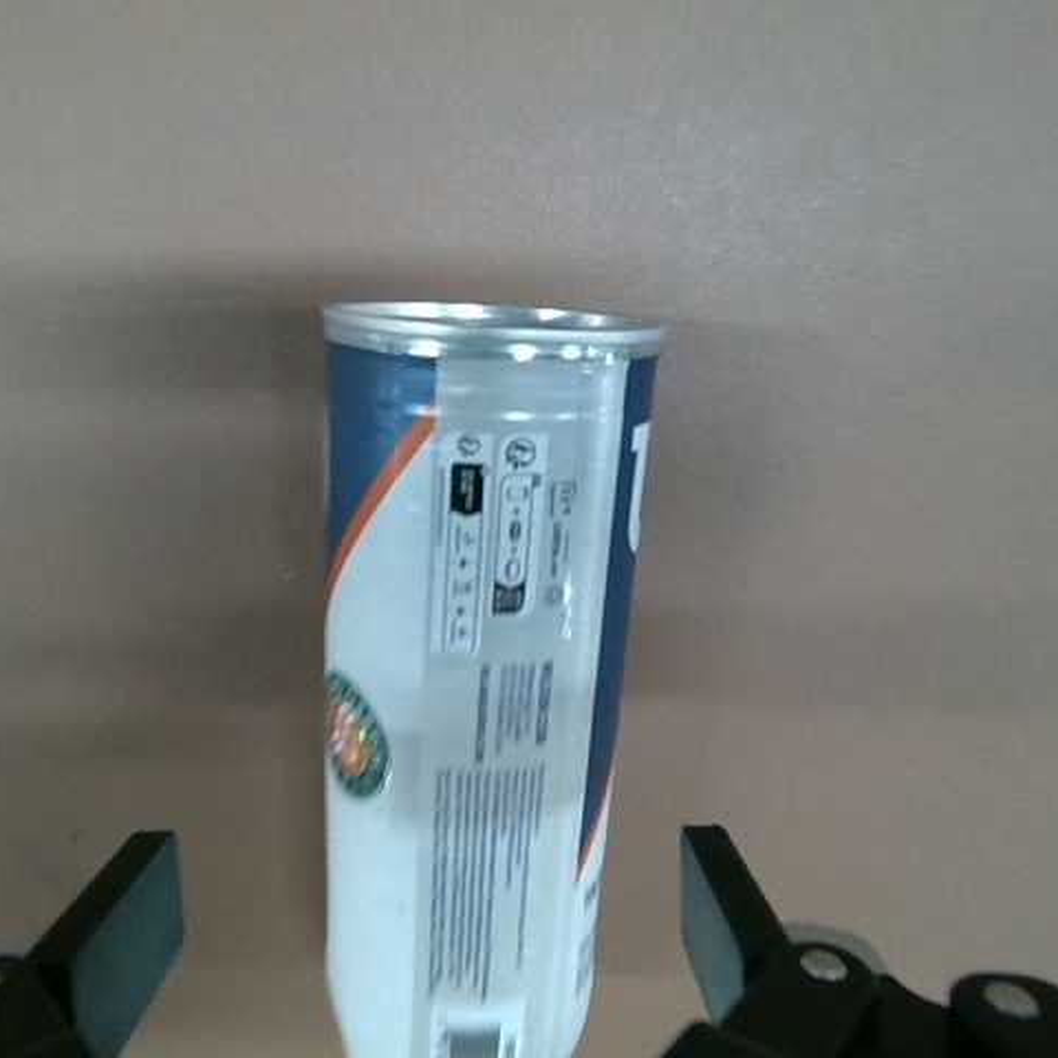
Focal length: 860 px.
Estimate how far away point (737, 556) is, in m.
0.230
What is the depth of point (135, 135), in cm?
20.1
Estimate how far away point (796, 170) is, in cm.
20.0
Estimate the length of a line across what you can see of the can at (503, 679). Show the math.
Real size ≈ 6.3 cm
Endpoints: (327, 679), (620, 679)
Size in pixels = 620 - 327 = 293 px
